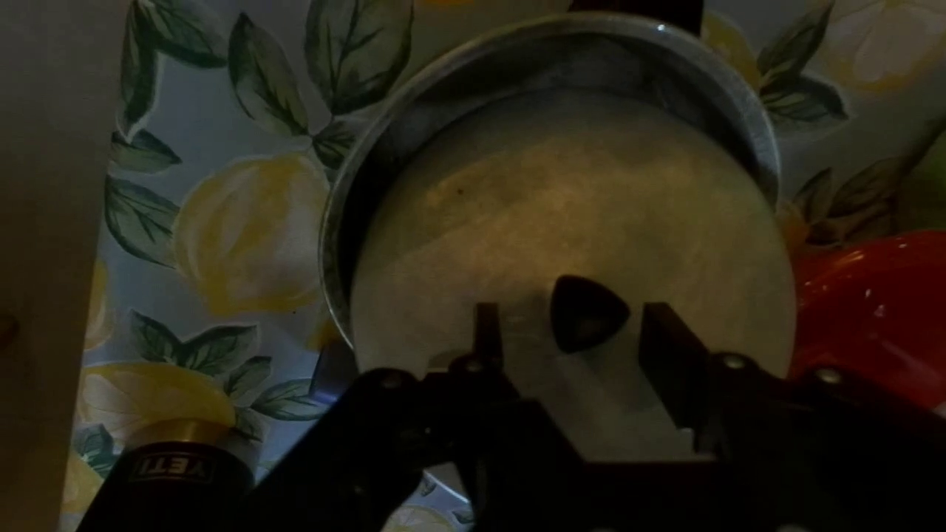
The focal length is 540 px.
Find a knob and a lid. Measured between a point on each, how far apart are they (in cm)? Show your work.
Knob: at (590, 314), depth: about 16.1 cm
Lid: at (577, 185), depth: about 17.1 cm
Offset across the image: about 4.0 cm
Depth offset = 17.1 - 16.1 = 1.0 cm
Total distance = sqrt(offset across the image^2 + depth offset^2) = sqrt(4.0^2 + 1.0^2) = 4.1 cm
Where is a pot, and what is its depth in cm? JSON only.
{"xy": [584, 59], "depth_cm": 17.5}
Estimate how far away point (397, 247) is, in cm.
18.0
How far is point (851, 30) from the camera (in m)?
0.215
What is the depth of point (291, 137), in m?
0.212
